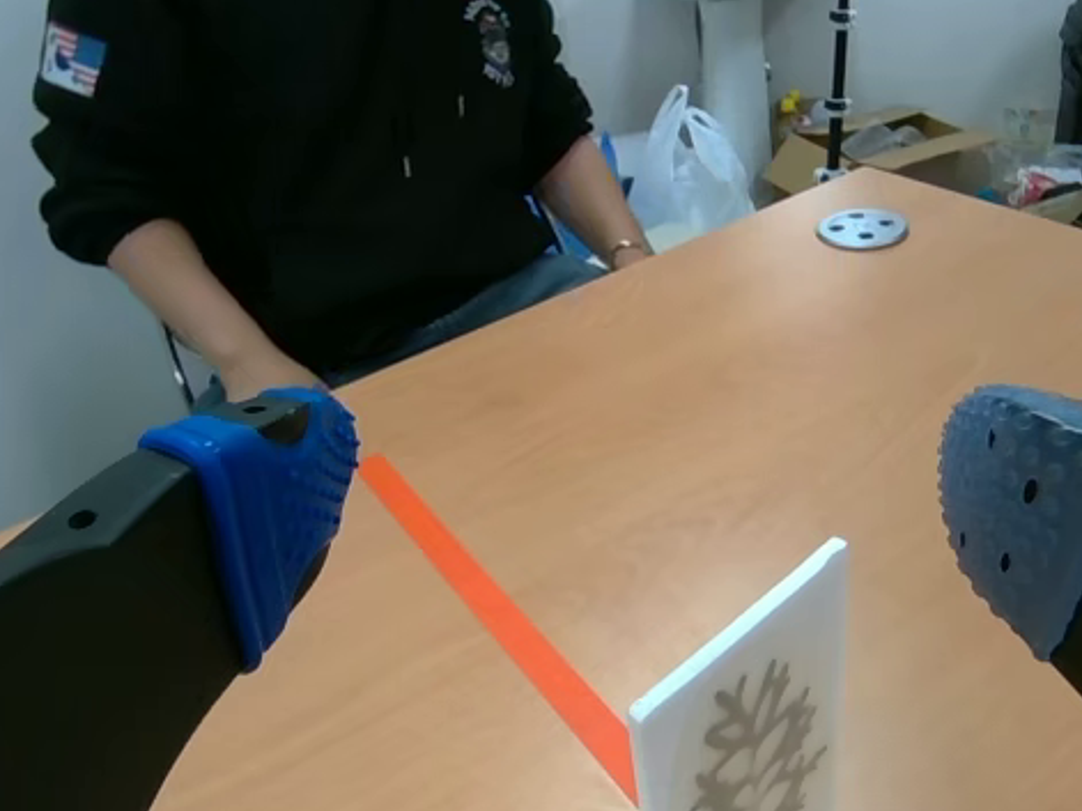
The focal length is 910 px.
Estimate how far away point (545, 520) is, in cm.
52.3
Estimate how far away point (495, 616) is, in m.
0.47
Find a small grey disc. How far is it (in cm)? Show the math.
Position in the image: (858, 228)
Edges: (818, 229), (908, 229)
Span in pixels = 908 - 818 = 90 px
True span ≈ 7.6 cm
Distance = focal length × true span / span in pixels = 910 × 7.6 / 90 = 76.8 cm
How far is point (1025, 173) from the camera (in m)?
2.00
